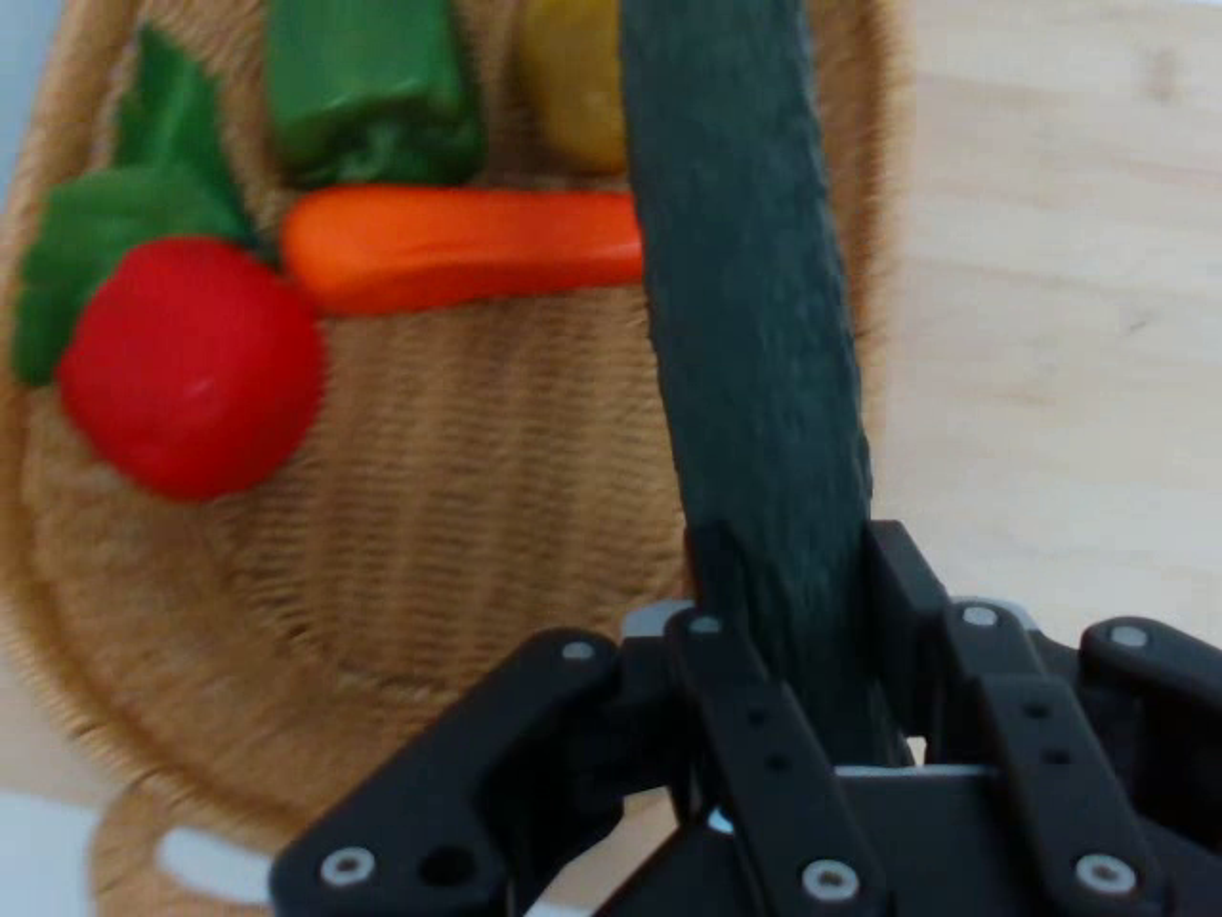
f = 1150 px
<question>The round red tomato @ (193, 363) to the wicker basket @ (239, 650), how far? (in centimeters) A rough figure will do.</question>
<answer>10 cm.</answer>
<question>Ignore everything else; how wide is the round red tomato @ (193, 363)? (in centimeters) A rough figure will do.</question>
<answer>7 cm.</answer>
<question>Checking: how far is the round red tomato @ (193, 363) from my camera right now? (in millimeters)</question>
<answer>333 mm.</answer>
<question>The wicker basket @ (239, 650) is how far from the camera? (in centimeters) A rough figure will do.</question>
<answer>38 cm.</answer>
